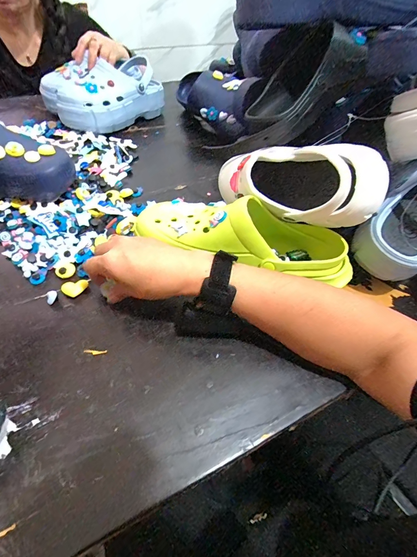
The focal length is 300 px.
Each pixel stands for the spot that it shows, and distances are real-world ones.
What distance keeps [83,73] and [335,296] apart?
2.402 feet

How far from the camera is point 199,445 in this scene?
0.292 meters

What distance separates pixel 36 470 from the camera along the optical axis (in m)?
0.265

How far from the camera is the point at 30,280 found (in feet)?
1.305

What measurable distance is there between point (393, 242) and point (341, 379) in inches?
7.21

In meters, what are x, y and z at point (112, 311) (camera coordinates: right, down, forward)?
(-0.122, 0.042, 0.378)

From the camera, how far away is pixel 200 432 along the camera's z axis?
30.0 centimetres

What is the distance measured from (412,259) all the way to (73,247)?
0.454 meters

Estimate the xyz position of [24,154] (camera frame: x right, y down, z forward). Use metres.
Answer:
(-0.278, -0.186, 0.449)

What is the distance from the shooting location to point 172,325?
369 millimetres

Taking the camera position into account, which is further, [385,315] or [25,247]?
[25,247]

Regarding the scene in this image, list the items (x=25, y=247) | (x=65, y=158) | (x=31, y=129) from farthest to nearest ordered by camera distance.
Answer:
(x=31, y=129) → (x=65, y=158) → (x=25, y=247)

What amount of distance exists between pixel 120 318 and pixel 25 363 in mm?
112

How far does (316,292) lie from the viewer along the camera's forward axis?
1.036 feet

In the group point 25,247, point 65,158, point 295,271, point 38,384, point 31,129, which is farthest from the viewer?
point 31,129

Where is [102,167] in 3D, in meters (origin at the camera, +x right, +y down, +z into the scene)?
(-0.210, -0.218, 0.588)

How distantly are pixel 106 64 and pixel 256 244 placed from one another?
59.7 cm

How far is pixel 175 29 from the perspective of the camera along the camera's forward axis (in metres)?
1.421

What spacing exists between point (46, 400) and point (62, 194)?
339mm

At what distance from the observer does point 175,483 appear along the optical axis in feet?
0.886

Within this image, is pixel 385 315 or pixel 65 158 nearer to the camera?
pixel 385 315

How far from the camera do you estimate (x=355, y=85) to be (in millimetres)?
440

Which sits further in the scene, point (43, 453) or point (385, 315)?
point (385, 315)
